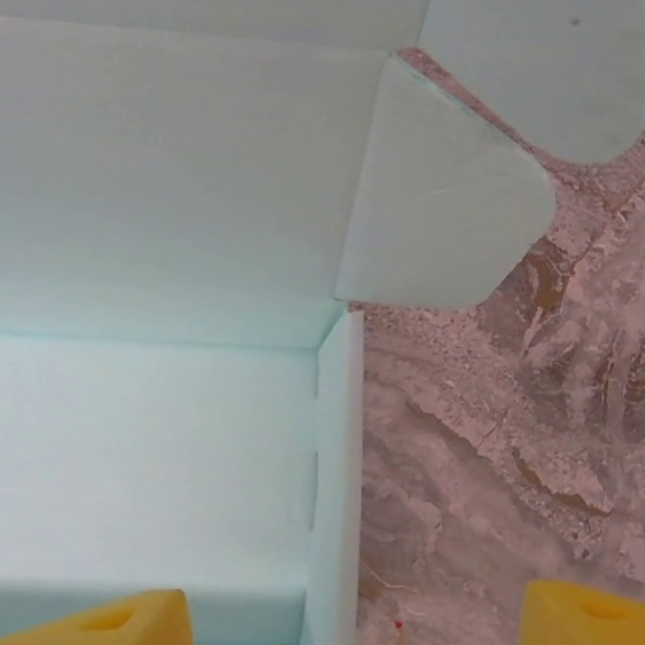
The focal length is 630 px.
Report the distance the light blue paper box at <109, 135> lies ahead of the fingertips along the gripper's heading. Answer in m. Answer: 0.049 meters
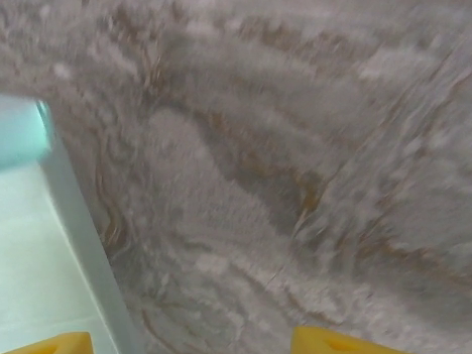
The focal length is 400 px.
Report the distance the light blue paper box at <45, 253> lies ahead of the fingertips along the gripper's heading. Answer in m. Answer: 0.021 meters
